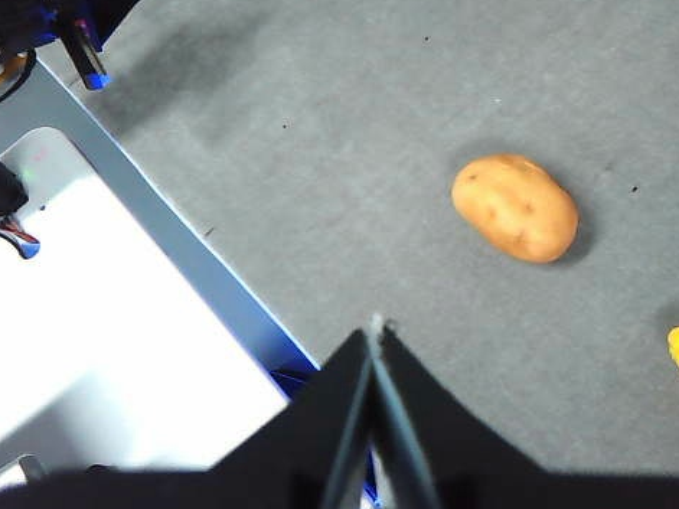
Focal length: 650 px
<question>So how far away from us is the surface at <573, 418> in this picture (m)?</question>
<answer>The surface at <573, 418> sits about 0.421 metres away.</answer>
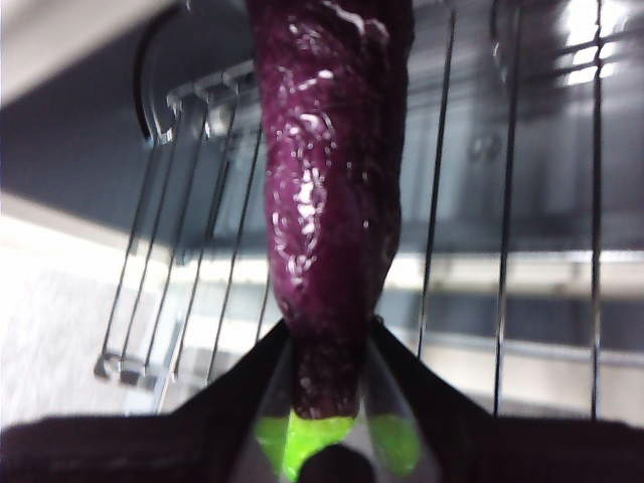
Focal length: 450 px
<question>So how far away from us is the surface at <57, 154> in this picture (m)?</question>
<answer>The surface at <57, 154> sits about 0.225 metres away.</answer>
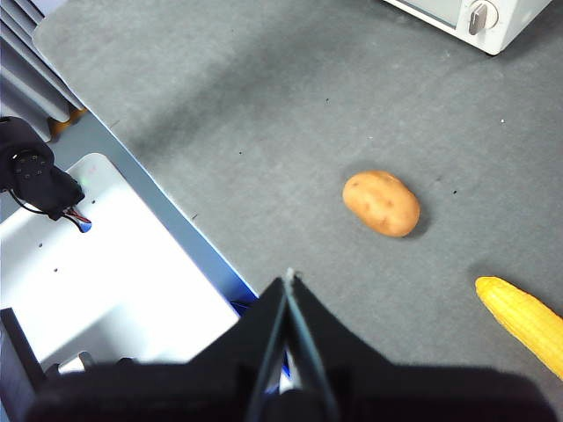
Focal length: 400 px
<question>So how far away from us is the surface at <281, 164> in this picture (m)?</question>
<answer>The surface at <281, 164> sits about 0.531 metres away.</answer>
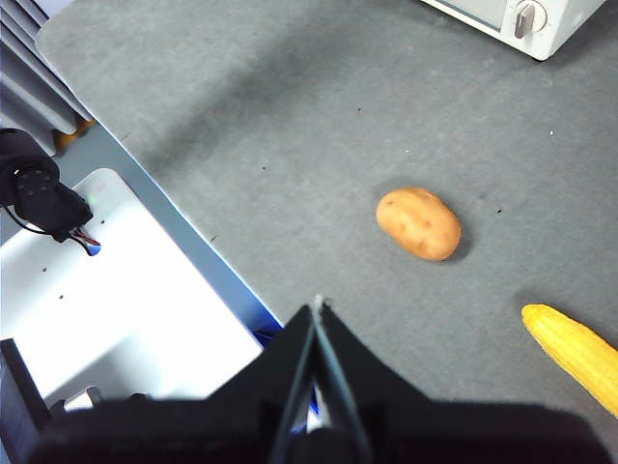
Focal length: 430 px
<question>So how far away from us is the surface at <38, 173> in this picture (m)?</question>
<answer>The surface at <38, 173> sits about 0.462 metres away.</answer>
